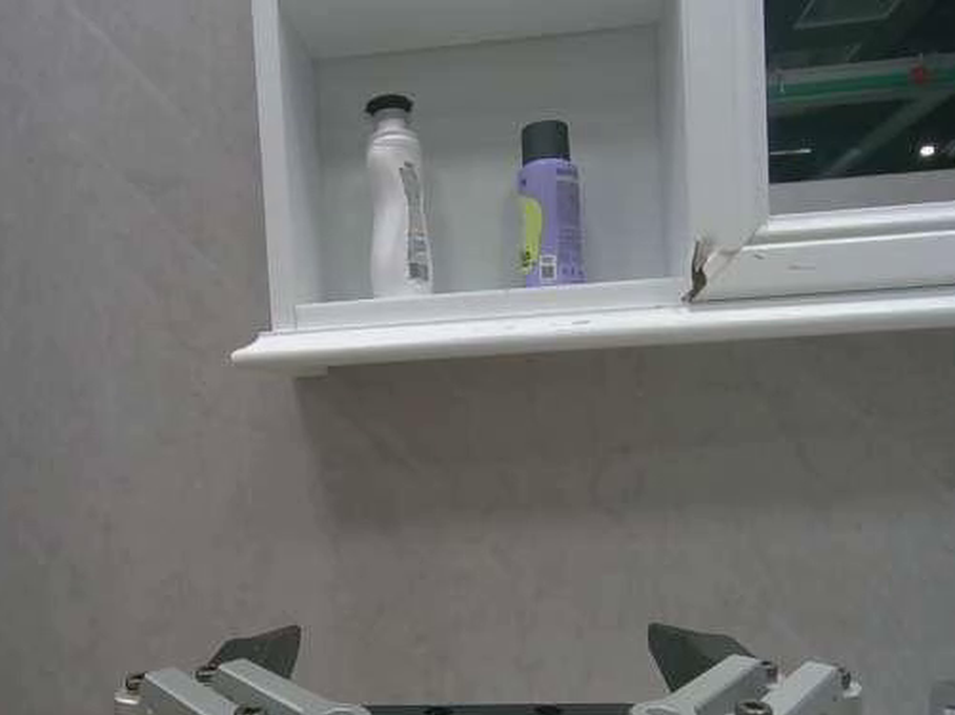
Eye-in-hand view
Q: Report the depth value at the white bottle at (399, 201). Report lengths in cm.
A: 40.4 centimetres
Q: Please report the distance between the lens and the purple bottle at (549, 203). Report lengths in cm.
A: 40.1 centimetres
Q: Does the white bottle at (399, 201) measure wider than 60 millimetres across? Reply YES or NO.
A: NO
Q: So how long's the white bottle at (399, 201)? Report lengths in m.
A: 0.112 metres
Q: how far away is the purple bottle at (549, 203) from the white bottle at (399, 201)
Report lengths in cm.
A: 8.0 centimetres
